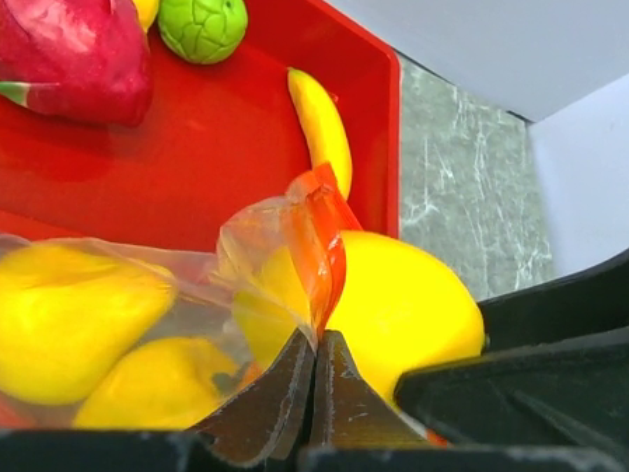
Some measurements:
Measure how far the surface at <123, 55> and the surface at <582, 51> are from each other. That's roughly 23.5 in.
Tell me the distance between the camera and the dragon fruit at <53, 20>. About 12.8 in.
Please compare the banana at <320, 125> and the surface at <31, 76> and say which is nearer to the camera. The surface at <31, 76> is closer.
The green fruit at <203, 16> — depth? I'd say 17.0 in.
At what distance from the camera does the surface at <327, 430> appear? Somewhere near 3.1 in.
